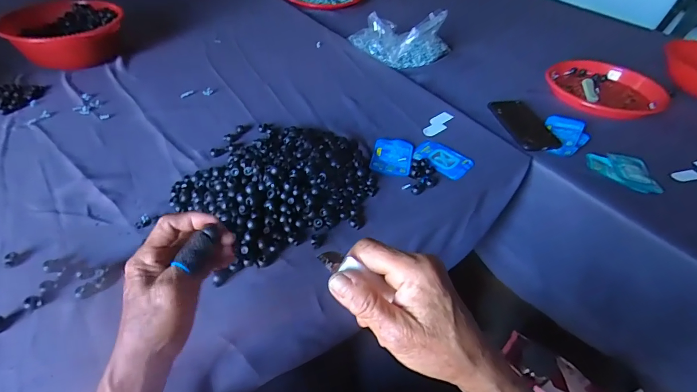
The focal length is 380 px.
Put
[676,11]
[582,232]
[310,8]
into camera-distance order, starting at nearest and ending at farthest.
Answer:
[582,232], [310,8], [676,11]

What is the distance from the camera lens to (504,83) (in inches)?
34.25

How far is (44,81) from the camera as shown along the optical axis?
2.591ft

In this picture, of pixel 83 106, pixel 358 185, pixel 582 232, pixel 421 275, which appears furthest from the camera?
pixel 83 106

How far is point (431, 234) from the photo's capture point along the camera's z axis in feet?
2.000

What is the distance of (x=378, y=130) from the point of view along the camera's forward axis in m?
0.698

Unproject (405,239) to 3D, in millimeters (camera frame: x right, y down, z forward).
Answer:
(86, 65, 575)

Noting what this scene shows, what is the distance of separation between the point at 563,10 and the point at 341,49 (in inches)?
39.61

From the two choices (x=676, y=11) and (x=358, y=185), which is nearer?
(x=358, y=185)

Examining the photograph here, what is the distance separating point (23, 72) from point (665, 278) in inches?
49.70

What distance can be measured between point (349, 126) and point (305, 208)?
244mm

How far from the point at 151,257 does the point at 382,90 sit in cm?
61.0

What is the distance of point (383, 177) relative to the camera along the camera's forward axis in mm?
603

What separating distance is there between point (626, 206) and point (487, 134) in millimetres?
252

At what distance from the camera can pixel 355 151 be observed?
2.096 feet

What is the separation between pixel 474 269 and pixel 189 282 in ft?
2.595

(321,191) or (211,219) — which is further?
(321,191)

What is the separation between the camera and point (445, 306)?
23.7 cm

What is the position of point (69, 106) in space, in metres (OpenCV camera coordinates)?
(-0.529, -0.169, 0.713)

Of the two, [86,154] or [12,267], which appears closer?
[12,267]

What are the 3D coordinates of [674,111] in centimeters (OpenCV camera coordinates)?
(68.3, -17.7, 80.9)

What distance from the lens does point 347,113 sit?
2.415 feet

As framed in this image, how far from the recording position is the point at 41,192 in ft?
1.805
